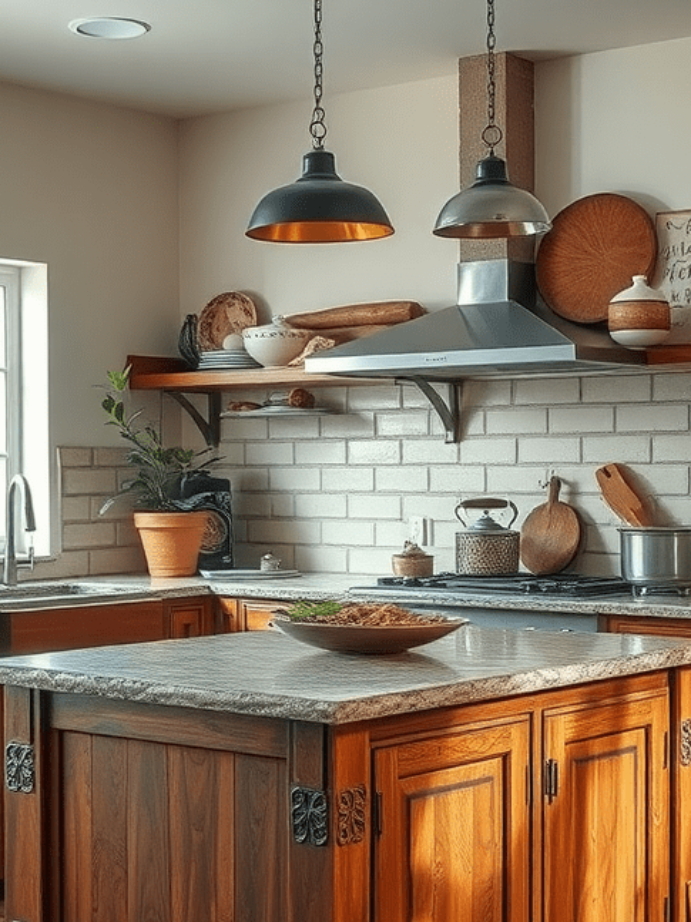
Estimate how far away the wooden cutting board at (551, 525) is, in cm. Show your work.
Opposite edges: (554, 476), (537, 575)
Real span ≈ 33.9 cm
Apparent span = √((554 - 537)² + (575 - 476)²) = 100 px
Focal length ≈ 1680 px
Depth = focal length · real span / apparent span = 1680 · 33.9 / 100 = 569.5 cm
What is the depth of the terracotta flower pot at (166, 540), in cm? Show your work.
Opposite edges: (133, 521), (207, 521)
Real span ≈ 27.1 cm
Apparent span = 207 - 133 = 74 px
Depth = focal length · real span / apparent span = 1680 · 27.1 / 74 = 615.2 cm
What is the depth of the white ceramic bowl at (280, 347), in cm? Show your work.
Opposite edges: (243, 342), (310, 336)
Real span ≈ 24.6 cm
Apparent span = √((310 - 243)² + (342 - 336)²) = 67 px
Depth = focal length · real span / apparent span = 1680 · 24.6 / 67 = 616.8 cm
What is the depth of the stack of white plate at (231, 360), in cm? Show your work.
Opposite edges: (197, 367), (258, 363)
Real span ≈ 22.8 cm
Apparent span = √((258 - 197)² + (367 - 363)²) = 61 px
Depth = focal length · real span / apparent span = 1680 · 22.8 / 61 = 627.9 cm
